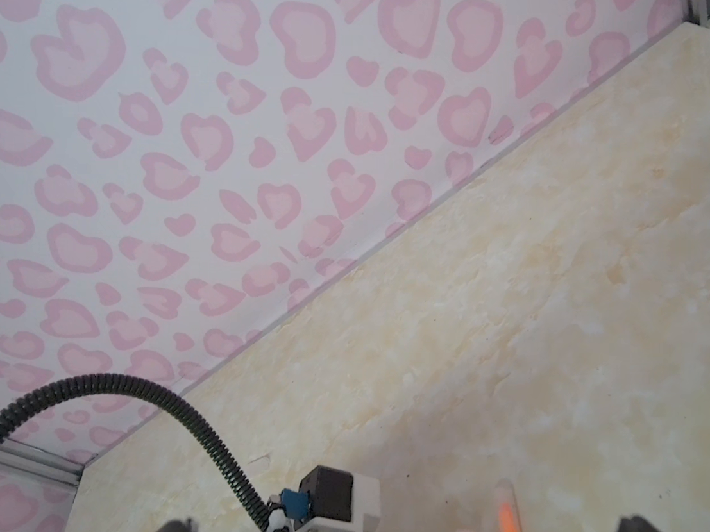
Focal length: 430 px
The surface at 158,30 — depth? Reply in plain English.
Answer: Maybe 48.9 centimetres.
depth check: the surface at 627,527 vs the surface at 546,447, which is farther
Reply in plain English.
Answer: I think the surface at 546,447.
How far is the surface at 709,216 from me, looking through this camera? Reply in plain English.
Answer: The surface at 709,216 sits about 33.9 centimetres away.
Who is nearer to the camera, the surface at 406,342 or the surface at 206,232? Reply in plain English.
Answer: The nearer one is the surface at 406,342.
Where along the depth axis is the surface at 388,151, counting from the camera? Reply in plain English.
Answer: Estimated at 58.1 centimetres.
What distance separates the surface at 627,527 from the surface at 158,30? Reply in plain English.
Answer: approx 55.6 centimetres
